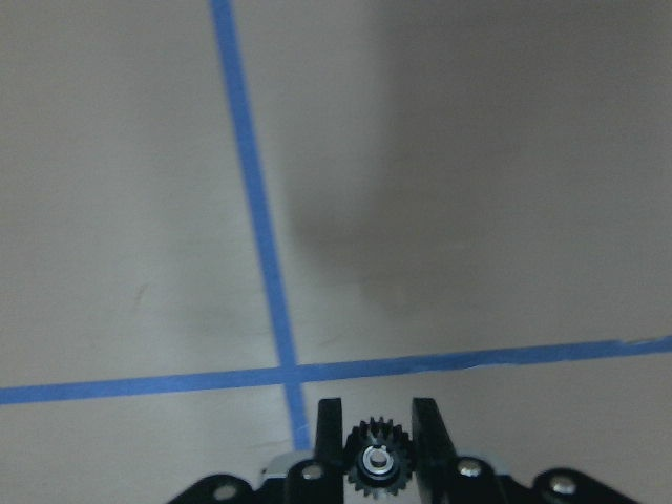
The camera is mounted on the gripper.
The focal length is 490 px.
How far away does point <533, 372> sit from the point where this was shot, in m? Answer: Approx. 0.26 m.
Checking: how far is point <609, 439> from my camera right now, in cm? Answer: Approx. 27 cm.
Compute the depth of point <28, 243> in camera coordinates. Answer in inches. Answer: Approx. 10 in.
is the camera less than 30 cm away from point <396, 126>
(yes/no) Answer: Yes.
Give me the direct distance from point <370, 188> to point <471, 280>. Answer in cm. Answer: Approx. 7 cm.
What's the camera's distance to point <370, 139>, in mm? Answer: Approx. 235 mm.
